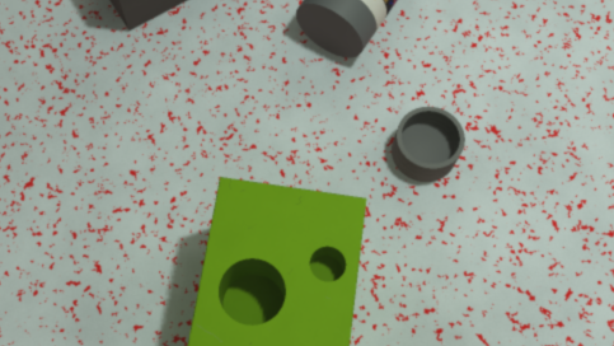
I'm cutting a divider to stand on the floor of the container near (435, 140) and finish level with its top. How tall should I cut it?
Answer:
1.5 centimetres
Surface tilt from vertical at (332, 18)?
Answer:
1°
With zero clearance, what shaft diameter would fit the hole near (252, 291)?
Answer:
2.9 centimetres
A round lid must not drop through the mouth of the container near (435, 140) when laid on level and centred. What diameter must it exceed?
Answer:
3.0 centimetres
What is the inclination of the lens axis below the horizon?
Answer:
69°
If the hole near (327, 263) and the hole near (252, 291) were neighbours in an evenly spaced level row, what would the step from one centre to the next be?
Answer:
3.5 centimetres
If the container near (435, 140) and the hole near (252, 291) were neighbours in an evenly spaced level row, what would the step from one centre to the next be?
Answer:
12.9 centimetres
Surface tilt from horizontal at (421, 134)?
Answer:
0°
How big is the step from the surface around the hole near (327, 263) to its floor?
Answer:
1.6 centimetres
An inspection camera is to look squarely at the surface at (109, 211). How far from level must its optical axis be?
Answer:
90°
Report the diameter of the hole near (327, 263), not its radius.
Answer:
1.6 centimetres
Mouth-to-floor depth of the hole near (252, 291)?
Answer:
3.0 centimetres
